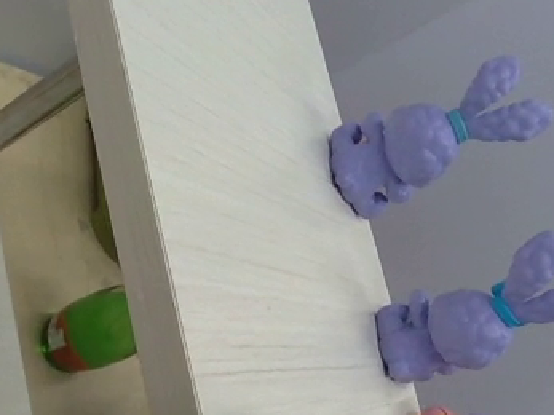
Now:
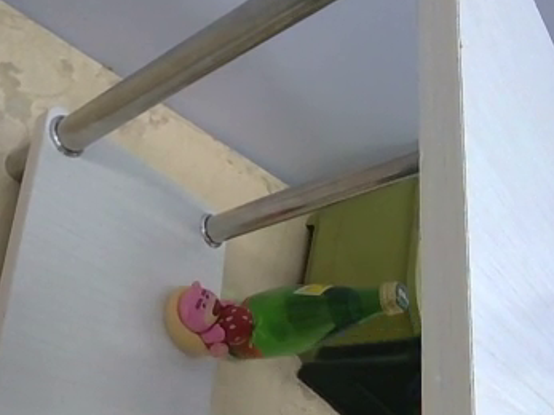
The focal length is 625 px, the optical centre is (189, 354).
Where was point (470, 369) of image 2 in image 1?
[167, 279]
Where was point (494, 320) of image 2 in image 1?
[195, 211]
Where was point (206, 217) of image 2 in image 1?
out of view
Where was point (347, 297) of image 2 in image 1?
hidden
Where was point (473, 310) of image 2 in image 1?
[159, 210]
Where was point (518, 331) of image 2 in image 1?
[235, 211]
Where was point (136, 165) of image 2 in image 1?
out of view
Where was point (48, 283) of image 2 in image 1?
out of view
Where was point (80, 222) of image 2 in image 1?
out of view
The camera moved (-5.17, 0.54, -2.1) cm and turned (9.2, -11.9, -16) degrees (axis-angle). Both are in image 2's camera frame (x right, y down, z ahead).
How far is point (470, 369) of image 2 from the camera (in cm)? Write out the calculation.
In image 1: (167, 279)
Lens distortion: small
Corrected for the turn = (167, 279) rotated by (-9.2, 11.9, 16) degrees = (304, 393)
Disparity in x = 304 − 470 = -166 px
Pixels from centre = 304 − 189 = 115 px
Depth = (focal length × move right − pixels from centre × move ahead) / disparity = (625 × (-5.17) − 115 × (-2.1)) / (-166) = (-3231.25 − (-241.5)) / (-166) = -2989.75 / (-166) = 18.0 cm
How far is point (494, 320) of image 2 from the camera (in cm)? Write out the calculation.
In image 1: (195, 211)
Lens distortion: small
Corrected for the turn = (195, 211) rotated by (-9.2, 11.9, 16) degrees = (350, 336)
Disparity in x = 350 − 494 = -144 px
Pixels from centre = 350 − 189 = 161 px
Depth = (focal length × move right − pixels from centre × move ahead) / disparity = (625 × (-5.17) − 161 × (-2.1)) / (-144) = (-3231.25 − (-338.1)) / (-144) = -2893.15 / (-144) = 20.1 cm
